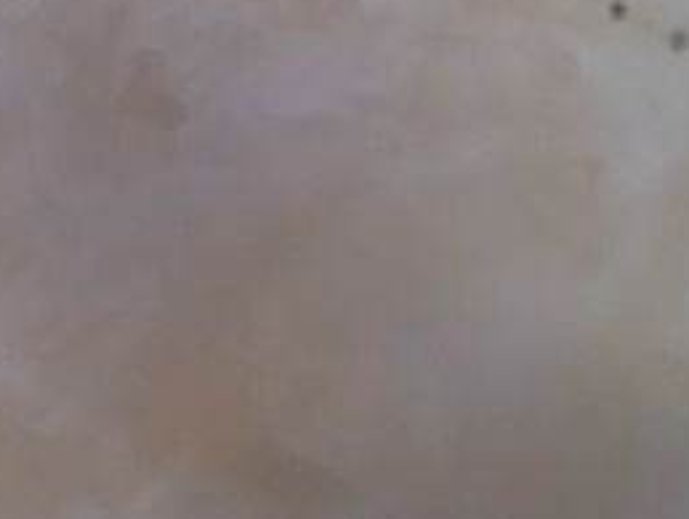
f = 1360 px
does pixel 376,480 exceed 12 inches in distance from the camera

no

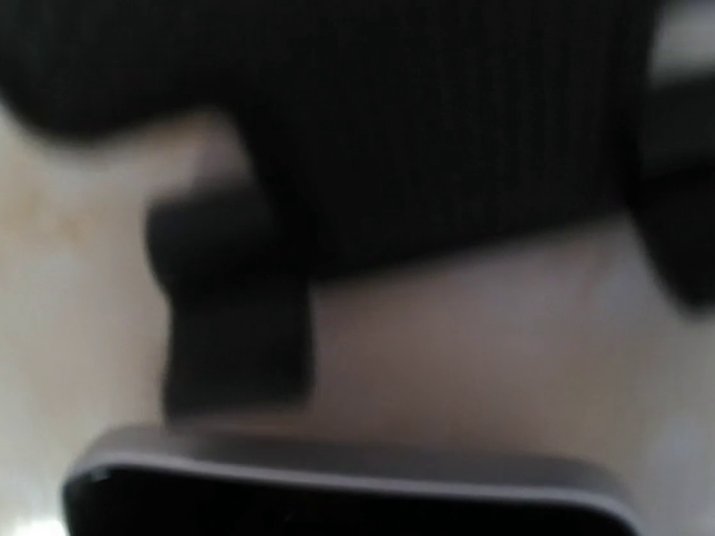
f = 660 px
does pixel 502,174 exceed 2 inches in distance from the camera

yes

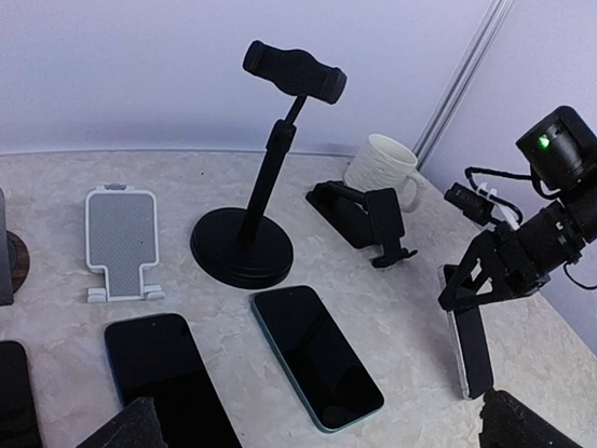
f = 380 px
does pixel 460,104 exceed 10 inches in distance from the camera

yes

